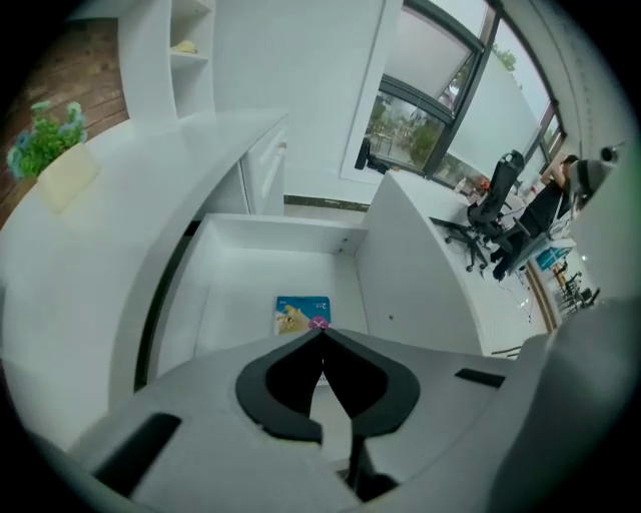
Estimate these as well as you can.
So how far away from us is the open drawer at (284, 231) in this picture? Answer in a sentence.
The camera sees the open drawer at (284, 231) at a depth of 27.3 cm.
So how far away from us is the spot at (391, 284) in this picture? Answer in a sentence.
The photo places the spot at (391, 284) at a depth of 20.0 cm.
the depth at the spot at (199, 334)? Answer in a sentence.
The distance between the lens and the spot at (199, 334) is 19.0 cm.
